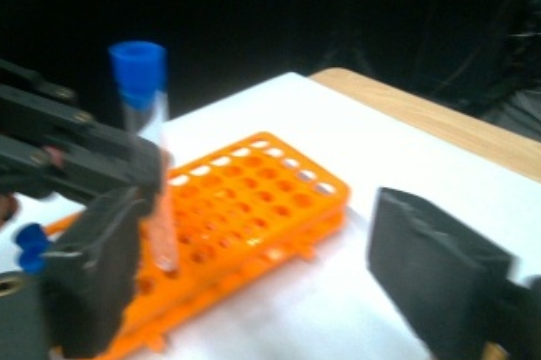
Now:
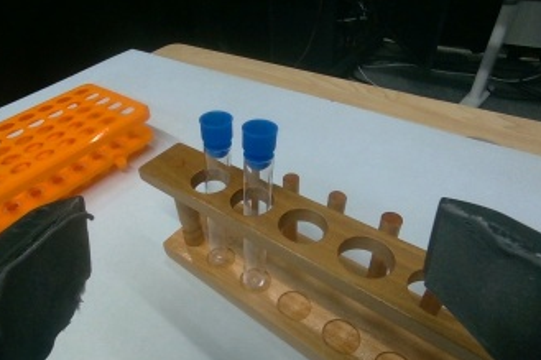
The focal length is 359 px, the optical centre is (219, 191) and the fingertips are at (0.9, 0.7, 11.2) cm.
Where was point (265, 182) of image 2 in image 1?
out of view
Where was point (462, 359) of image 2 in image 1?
out of view
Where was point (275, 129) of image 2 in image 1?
out of view
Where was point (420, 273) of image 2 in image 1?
out of view
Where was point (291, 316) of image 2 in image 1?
out of view
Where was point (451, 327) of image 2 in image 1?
out of view
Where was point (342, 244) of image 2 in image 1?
out of view
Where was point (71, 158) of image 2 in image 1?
[262, 248]
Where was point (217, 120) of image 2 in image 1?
out of view
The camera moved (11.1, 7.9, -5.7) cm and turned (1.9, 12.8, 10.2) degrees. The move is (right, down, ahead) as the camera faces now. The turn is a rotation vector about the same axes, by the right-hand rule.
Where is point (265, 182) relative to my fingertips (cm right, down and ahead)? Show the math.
In image 1: out of view, so can't triangulate
Depth ≈ 17.4 cm
Right of the camera = (x - centre x) × depth / focal length = (265 - 219) × 17.4 / 359 = 2.2 cm
Down from the camera = (y - centre y) × depth / focal length = (182 - 191) × 17.4 / 359 = -0.4 cm
From the fingertips = (right, down, depth) - fingertips = (2.2, -0.4, 17.4) - (0.9, 0.7, 11.2) = (1.3, -1.1, 6.2) cm
If I closed now, would that point be between the fingertips? no
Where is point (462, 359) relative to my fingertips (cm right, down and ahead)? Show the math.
In image 1: out of view, so can't triangulate
Depth ≈ 12.3 cm
Right of the camera = (x - centre x) × depth / focal length = (462 - 219) × 12.3 / 359 = 8.3 cm
Down from the camera = (y - centre y) × depth / focal length = (359 - 191) × 12.3 / 359 = 5.8 cm
From the fingertips = (right, down, depth) - fingertips = (8.3, 5.8, 12.3) - (0.9, 0.7, 11.2) = (7.4, 5.1, 1.1) cm
If I closed now, would that point be between the fingertips? no
